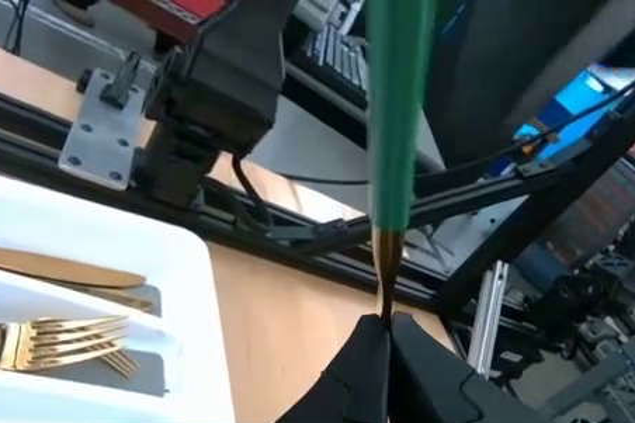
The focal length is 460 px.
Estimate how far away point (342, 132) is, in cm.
83.0
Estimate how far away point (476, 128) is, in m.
0.088
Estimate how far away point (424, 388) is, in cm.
7.0
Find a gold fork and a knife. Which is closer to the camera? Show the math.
Gold fork: at (38, 345), depth ≈ 23.6 cm
Knife: at (48, 267), depth ≈ 28.4 cm
Compare the depths: 23.6 < 28.4
Answer: gold fork
